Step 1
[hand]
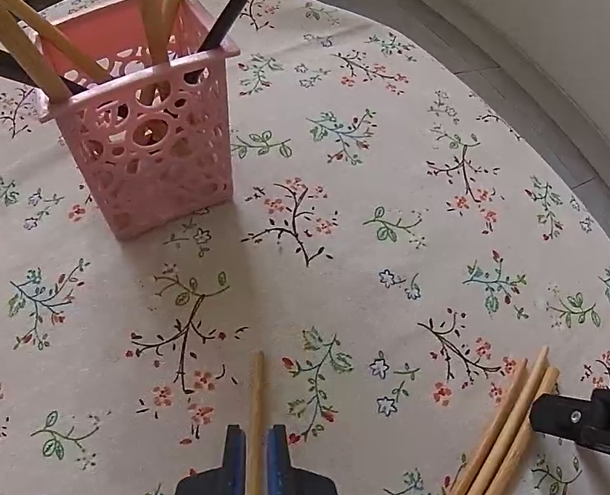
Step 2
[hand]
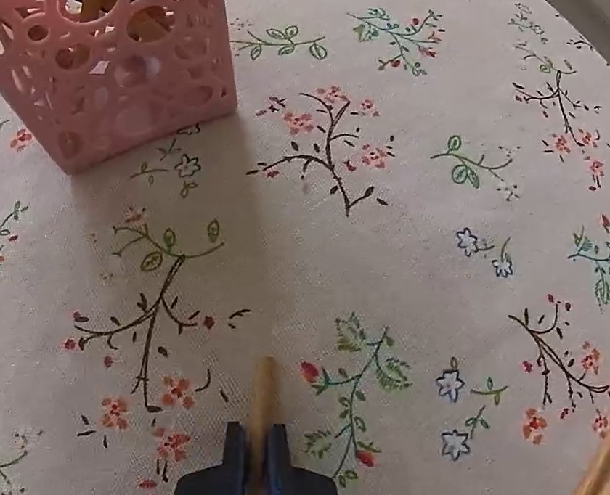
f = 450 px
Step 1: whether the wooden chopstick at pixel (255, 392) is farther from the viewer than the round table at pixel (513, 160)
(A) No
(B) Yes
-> (A) No
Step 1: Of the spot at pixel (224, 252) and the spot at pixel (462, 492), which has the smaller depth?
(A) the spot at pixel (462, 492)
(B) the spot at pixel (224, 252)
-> (A) the spot at pixel (462, 492)
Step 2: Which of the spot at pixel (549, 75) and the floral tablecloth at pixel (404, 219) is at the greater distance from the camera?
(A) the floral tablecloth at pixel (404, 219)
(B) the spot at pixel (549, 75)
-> (B) the spot at pixel (549, 75)
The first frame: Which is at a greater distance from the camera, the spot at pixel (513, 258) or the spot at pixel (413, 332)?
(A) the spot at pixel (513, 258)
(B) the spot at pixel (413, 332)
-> (A) the spot at pixel (513, 258)
